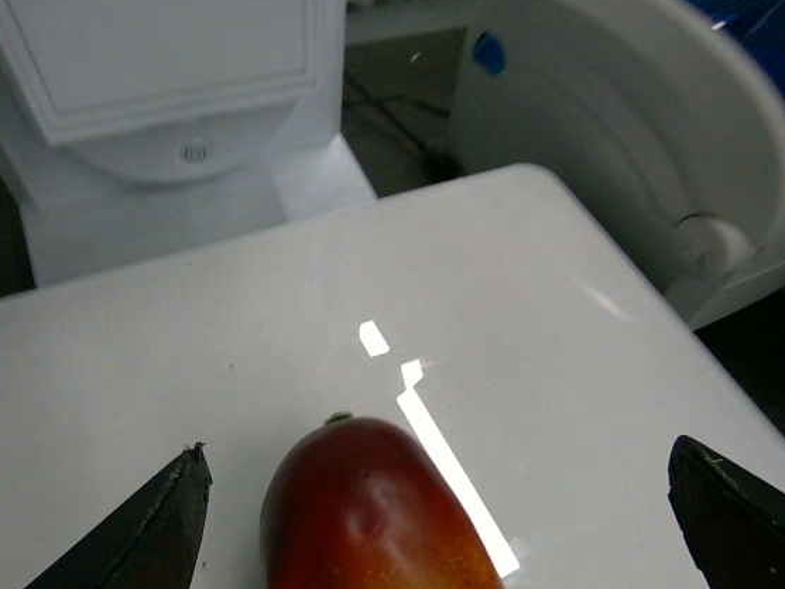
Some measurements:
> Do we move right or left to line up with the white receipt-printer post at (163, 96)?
Left
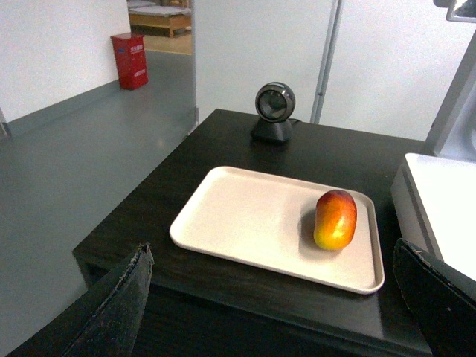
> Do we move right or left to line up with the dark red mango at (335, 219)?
Right
